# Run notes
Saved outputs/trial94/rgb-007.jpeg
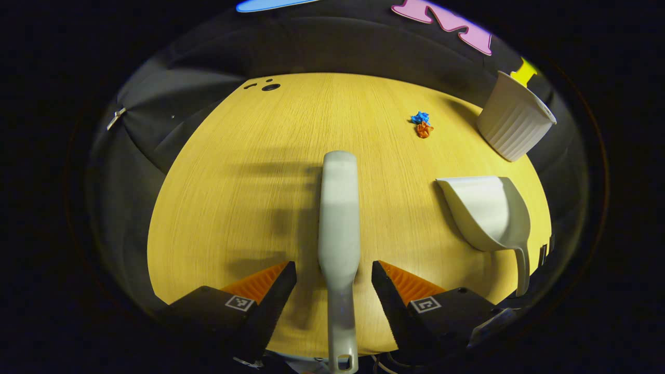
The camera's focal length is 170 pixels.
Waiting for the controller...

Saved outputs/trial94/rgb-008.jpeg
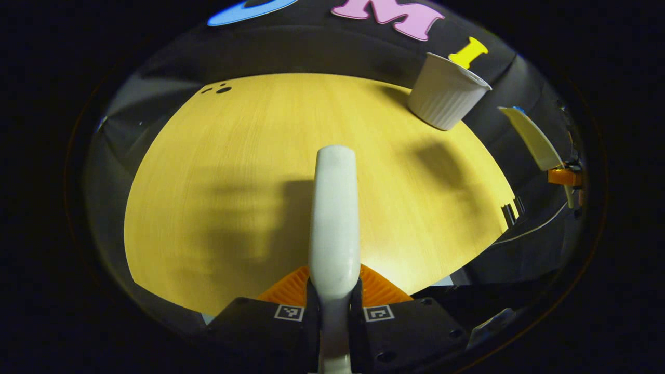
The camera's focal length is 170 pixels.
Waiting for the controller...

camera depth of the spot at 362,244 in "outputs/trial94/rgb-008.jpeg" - 19.9 cm.
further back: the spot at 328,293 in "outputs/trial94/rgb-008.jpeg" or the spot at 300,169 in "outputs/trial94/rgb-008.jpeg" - The spot at 300,169 in "outputs/trial94/rgb-008.jpeg".
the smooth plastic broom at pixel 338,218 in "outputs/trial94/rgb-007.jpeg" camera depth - 13.4 cm.
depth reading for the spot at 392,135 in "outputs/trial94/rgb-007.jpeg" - 26.6 cm.
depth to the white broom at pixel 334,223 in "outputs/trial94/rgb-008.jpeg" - 11.1 cm.
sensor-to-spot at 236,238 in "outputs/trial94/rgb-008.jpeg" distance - 17.7 cm.
